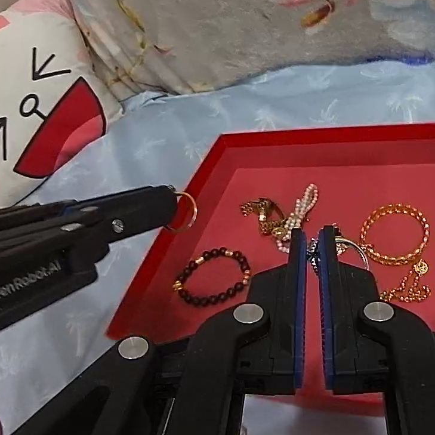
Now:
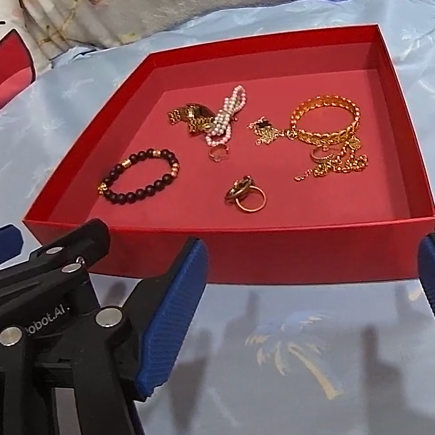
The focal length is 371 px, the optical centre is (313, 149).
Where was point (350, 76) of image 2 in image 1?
[424, 172]
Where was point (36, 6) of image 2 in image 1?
[102, 48]
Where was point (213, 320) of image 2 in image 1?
[275, 434]
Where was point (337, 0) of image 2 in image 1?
[415, 64]
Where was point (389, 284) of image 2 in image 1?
hidden
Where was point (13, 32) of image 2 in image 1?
[80, 80]
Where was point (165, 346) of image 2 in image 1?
on the gripper
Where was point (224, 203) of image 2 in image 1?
hidden
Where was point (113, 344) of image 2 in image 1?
on the gripper
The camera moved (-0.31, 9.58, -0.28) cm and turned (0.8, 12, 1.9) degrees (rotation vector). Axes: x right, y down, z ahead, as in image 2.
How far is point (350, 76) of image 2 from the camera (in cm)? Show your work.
Match in image 1: (424, 172)
Lens distortion: too large to triangulate
Depth ≈ 35.7 cm
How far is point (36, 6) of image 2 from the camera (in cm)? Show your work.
Match in image 1: (102, 48)
Lens distortion: too large to triangulate
Depth ≈ 49.2 cm
